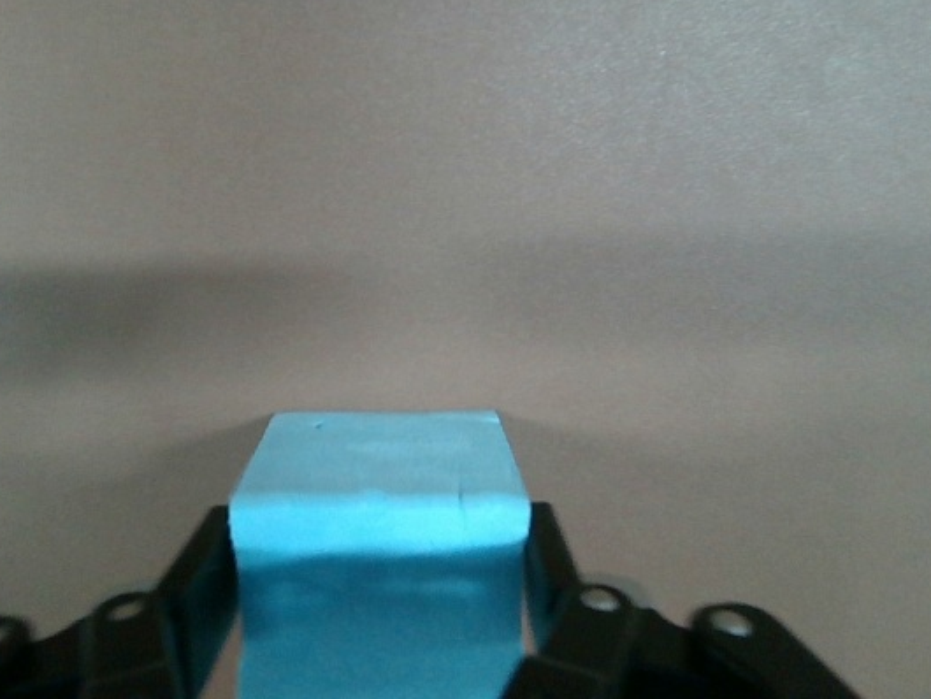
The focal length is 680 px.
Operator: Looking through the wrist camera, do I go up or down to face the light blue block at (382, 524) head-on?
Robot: Up
